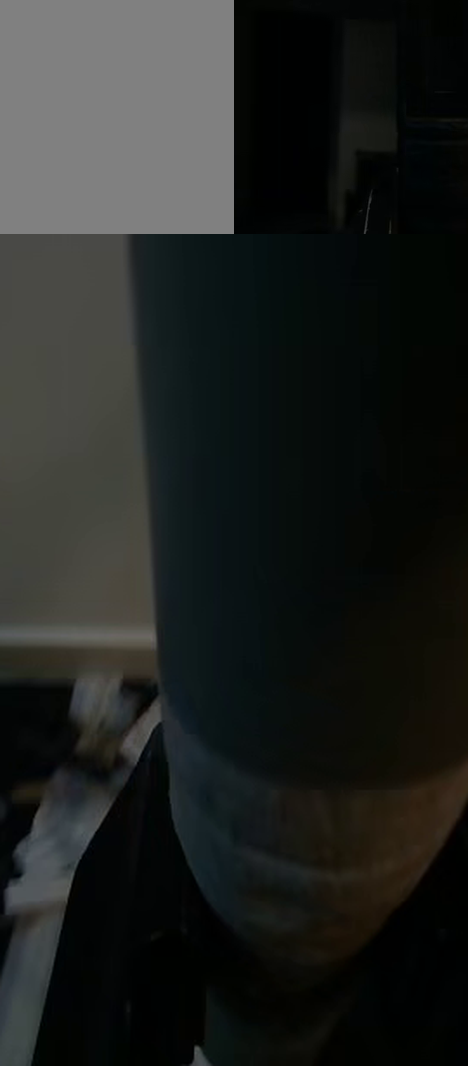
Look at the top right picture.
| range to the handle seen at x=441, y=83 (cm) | 7.3 |
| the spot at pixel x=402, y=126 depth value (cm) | 7.5 |
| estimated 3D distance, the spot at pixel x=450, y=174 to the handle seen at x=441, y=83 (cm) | 2.0 |
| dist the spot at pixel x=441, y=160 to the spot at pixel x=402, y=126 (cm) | 1.1 |
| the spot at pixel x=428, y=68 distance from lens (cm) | 7.4 |
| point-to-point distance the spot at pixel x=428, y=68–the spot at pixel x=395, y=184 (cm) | 2.9 |
